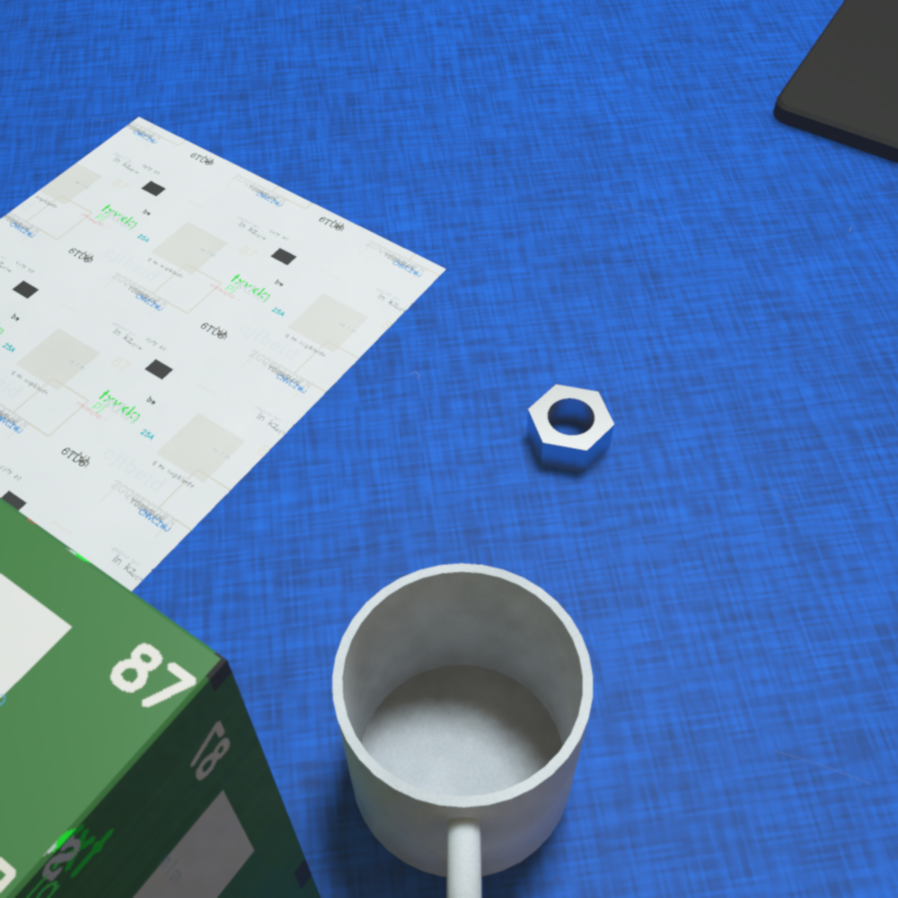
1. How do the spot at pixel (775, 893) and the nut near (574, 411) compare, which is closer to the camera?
It looks like the spot at pixel (775, 893) is nearer.
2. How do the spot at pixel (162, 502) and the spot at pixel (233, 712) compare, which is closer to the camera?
It looks like the spot at pixel (233, 712) is nearer.
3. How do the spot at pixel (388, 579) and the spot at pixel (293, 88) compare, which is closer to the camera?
It looks like the spot at pixel (388, 579) is nearer.
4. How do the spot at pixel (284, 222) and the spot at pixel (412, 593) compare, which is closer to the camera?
It looks like the spot at pixel (412, 593) is nearer.
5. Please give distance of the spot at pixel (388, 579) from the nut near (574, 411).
About 11.2 cm.
